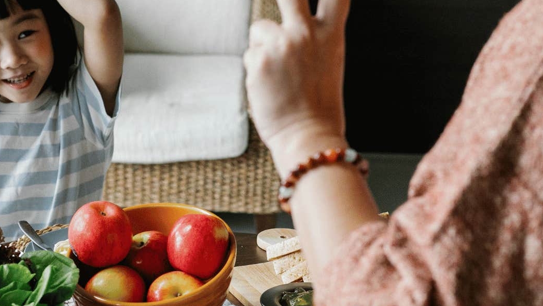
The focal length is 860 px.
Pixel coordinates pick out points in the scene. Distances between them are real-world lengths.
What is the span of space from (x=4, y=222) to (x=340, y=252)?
1286 mm

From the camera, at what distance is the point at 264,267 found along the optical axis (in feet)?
4.64

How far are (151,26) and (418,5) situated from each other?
1266mm

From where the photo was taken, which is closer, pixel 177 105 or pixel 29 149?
pixel 29 149

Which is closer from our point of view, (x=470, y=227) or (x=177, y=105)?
(x=470, y=227)

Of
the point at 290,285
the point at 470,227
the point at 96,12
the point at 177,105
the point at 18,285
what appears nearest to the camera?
the point at 470,227

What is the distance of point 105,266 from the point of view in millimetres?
1147

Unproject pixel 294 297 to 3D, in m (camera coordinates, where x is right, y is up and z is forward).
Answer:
(0.03, -0.21, 1.24)

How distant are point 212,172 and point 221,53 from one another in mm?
708

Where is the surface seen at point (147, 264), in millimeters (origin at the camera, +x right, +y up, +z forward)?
(-172, -153, 1176)

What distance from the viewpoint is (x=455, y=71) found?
3.96 meters

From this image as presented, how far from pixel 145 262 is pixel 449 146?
72 centimetres

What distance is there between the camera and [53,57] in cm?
173

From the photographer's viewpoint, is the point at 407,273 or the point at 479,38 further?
the point at 479,38

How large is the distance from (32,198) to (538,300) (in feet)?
4.58

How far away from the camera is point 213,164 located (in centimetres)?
282

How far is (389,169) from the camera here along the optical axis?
3849 mm

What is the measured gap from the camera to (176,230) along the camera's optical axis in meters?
1.17

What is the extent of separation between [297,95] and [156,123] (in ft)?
7.03

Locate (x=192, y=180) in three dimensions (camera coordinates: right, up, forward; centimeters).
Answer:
(-26, -9, 283)

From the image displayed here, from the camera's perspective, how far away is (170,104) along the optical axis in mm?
2827

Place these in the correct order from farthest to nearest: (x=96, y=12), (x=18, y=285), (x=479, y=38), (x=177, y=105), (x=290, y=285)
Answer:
1. (x=479, y=38)
2. (x=177, y=105)
3. (x=96, y=12)
4. (x=290, y=285)
5. (x=18, y=285)

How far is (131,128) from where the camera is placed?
273 centimetres
